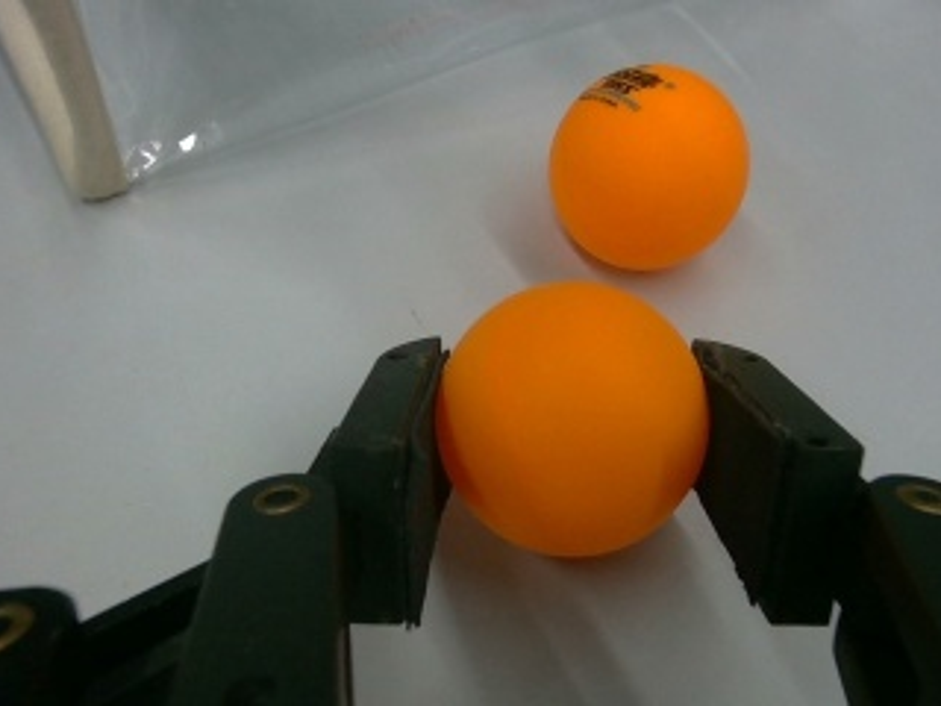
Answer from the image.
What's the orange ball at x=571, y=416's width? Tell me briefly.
The width of the orange ball at x=571, y=416 is 3.2cm.

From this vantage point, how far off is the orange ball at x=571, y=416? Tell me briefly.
The orange ball at x=571, y=416 sits 6.9cm from the camera.

